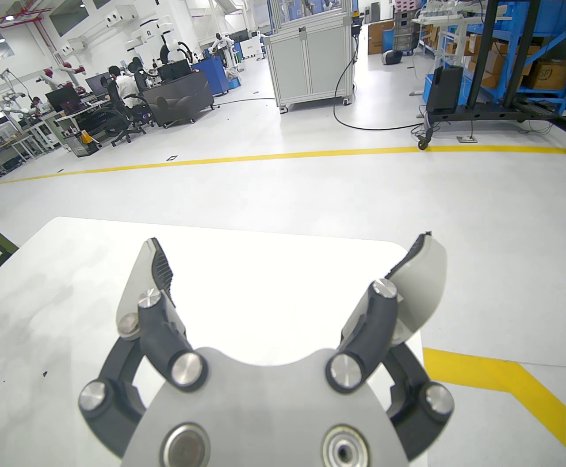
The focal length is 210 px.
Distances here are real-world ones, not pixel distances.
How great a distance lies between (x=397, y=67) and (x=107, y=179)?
15.779ft

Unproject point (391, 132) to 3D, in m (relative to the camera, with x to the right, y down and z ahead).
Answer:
(1.034, -0.820, 1.842)

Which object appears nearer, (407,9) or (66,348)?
(66,348)

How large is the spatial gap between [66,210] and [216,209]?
1.809 metres

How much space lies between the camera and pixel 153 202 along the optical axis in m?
1.848

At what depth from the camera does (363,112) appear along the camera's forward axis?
232.3 centimetres

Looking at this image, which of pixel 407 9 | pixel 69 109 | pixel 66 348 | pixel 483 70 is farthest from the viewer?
pixel 407 9

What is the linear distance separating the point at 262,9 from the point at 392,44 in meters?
3.962

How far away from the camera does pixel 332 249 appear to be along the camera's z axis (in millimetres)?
336

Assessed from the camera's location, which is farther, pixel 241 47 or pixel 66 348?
pixel 241 47

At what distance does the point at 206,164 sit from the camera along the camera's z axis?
2.186 metres

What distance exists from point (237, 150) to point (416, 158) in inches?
66.10

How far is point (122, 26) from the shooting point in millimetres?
4691

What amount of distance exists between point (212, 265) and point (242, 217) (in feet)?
3.559

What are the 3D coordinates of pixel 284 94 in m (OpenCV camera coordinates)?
(0.091, -1.650, 2.634)

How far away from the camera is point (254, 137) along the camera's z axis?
2435 mm

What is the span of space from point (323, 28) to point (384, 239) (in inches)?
95.32

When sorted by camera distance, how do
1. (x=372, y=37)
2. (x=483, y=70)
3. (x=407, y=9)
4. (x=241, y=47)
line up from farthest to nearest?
(x=241, y=47) > (x=372, y=37) > (x=407, y=9) > (x=483, y=70)

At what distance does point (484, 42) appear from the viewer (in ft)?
3.897

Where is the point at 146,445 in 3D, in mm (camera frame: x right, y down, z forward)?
(-30, 50, 42)

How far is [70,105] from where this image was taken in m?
2.537

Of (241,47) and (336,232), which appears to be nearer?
(336,232)

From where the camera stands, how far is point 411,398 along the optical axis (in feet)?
0.211
